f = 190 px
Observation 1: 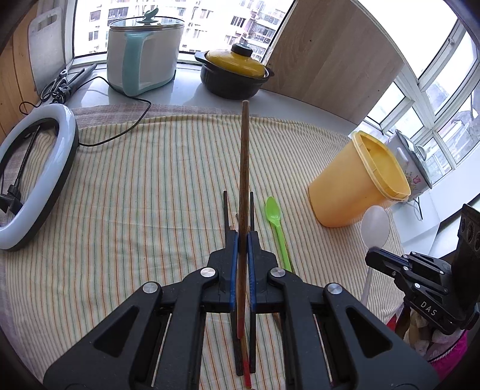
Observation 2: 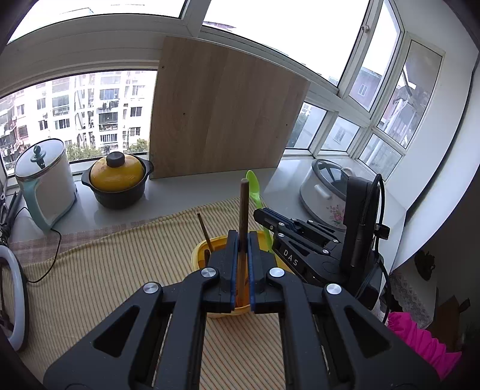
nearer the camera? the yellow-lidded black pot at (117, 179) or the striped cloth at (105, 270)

Should be the striped cloth.

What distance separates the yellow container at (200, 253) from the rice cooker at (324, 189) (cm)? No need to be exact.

About 42 centimeters apart.

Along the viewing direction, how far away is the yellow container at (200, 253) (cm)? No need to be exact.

25 centimeters or so.

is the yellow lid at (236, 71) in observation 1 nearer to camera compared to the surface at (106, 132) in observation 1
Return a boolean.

false

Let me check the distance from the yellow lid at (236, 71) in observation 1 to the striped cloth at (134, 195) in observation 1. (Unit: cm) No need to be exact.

~31 centimeters

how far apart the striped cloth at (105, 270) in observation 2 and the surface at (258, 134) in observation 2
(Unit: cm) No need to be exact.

I get 60 centimeters.

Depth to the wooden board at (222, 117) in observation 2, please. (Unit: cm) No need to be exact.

The depth is 50 centimeters.

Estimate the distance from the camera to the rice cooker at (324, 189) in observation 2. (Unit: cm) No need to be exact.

Close to 52 centimeters.

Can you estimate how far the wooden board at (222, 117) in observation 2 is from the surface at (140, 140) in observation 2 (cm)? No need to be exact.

That's roughly 27 centimeters.

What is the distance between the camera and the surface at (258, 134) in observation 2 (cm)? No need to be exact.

Somewhere near 63 centimeters.

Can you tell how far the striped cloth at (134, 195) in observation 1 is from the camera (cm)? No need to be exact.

Somewhere near 21 centimeters.

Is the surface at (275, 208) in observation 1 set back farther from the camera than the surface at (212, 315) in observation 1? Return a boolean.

true

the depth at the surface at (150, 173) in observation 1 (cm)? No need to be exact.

It's roughly 23 centimeters from the lens.

